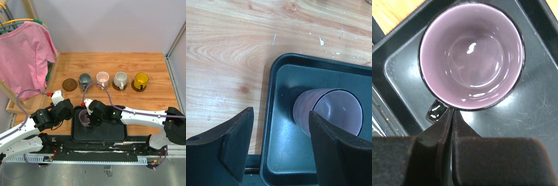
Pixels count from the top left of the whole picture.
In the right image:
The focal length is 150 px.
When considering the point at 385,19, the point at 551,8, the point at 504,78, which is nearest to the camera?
the point at 504,78

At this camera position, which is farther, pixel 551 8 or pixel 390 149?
pixel 551 8

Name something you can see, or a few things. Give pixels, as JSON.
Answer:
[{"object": "dark handle", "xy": [433, 112]}]

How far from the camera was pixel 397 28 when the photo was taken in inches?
7.42

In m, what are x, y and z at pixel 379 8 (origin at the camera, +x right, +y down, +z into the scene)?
(-0.122, -0.122, 0.208)

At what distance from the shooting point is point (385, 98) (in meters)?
0.211

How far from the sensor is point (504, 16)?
11.4cm

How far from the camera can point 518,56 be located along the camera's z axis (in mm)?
122

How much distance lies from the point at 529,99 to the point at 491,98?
100 mm

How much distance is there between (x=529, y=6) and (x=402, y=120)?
223 mm

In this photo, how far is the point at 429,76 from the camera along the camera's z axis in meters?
0.134

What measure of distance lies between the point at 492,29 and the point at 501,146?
12.5 centimetres

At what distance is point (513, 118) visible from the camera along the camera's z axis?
8.46 inches

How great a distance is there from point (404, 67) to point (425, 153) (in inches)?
7.90

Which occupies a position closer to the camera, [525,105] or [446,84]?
[446,84]

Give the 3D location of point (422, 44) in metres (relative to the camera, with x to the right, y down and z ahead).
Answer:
(-0.036, -0.041, 0.125)

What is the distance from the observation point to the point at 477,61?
168mm

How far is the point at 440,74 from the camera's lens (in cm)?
14.5
